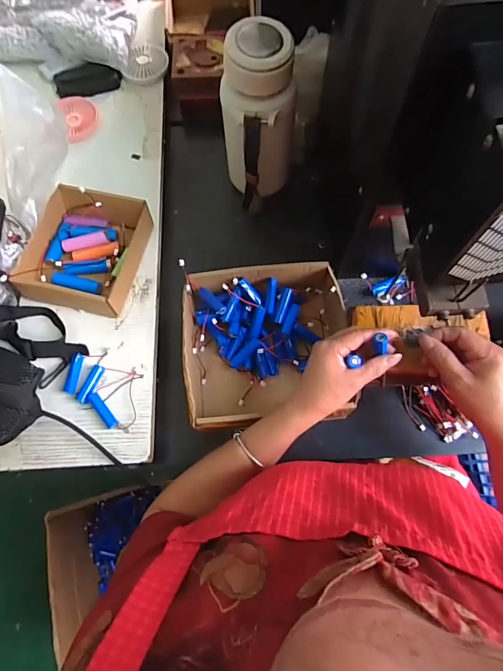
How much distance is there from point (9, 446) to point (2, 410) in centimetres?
4.9

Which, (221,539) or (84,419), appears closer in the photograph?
(221,539)

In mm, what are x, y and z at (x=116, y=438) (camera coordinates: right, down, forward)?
(-166, 127, 479)

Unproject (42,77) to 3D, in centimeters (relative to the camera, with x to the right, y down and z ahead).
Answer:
(-37.4, -46.2, 69.8)

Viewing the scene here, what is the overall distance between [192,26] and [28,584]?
151.1cm

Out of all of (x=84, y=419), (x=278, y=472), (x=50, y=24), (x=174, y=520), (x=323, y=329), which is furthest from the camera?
(x=50, y=24)

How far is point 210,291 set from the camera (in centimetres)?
54.4

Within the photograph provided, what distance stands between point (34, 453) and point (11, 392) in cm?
10.9

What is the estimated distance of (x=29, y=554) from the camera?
1.177 metres

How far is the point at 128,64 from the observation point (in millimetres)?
684

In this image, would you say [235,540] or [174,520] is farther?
[174,520]

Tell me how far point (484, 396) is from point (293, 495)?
8.08 inches

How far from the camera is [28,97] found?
0.527 metres

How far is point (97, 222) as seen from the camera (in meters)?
0.565

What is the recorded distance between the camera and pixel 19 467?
46.9 cm

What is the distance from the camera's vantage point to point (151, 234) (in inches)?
22.95

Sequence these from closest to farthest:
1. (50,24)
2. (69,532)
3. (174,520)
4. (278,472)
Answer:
(278,472) < (174,520) < (50,24) < (69,532)

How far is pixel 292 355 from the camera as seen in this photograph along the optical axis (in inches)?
20.82

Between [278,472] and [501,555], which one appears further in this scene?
[278,472]

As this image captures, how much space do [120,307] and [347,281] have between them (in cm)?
33.2

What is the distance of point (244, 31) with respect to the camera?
1.488 feet

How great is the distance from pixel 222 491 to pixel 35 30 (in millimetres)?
817

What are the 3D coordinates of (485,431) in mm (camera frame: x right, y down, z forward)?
(228, 93, 379)
